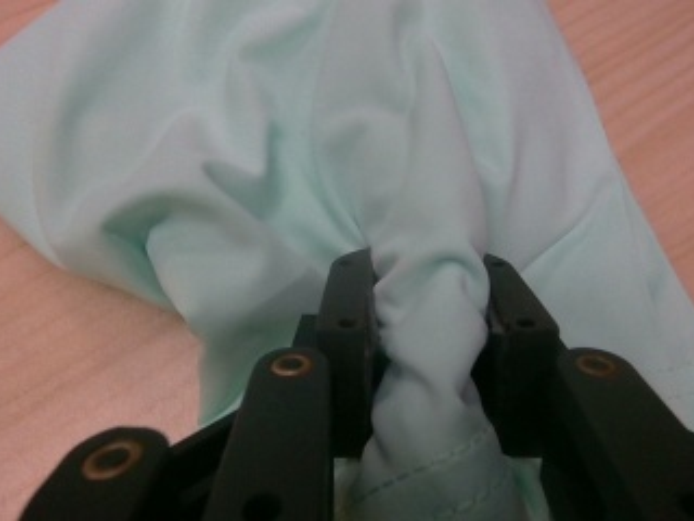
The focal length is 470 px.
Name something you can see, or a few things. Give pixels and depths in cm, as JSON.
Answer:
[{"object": "cloth", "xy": [423, 218], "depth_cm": 9.3}]

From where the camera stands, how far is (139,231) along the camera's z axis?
9.9 centimetres

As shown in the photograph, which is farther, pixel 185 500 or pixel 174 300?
pixel 174 300

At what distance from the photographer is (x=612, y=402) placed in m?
0.062

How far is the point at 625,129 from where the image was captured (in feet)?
0.442

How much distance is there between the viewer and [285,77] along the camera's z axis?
0.127 m

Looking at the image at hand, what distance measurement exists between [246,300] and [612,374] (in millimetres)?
67

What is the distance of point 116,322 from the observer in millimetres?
113

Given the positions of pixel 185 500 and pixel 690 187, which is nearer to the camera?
pixel 185 500

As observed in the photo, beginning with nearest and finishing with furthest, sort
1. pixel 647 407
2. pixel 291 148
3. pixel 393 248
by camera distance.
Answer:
pixel 647 407 → pixel 393 248 → pixel 291 148

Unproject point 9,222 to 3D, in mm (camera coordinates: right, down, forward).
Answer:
(-73, -8, 105)

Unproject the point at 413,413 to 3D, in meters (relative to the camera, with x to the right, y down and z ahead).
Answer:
(0.011, 0.024, 0.075)

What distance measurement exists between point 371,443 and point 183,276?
0.049 metres

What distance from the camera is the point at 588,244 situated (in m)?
0.108

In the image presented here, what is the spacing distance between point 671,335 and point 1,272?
0.503 ft

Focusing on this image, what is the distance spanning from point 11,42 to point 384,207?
0.102 meters

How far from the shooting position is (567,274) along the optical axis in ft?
0.346

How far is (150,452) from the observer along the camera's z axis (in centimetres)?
5.9
